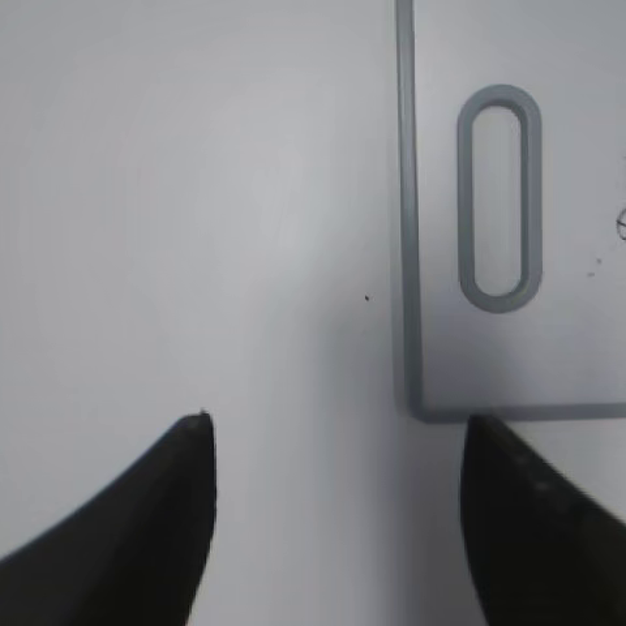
Say the depth of the cutting board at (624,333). No need to be exact.
It's 0.32 metres away.
Is the cutting board right of the gripper or left of it?
That's right.
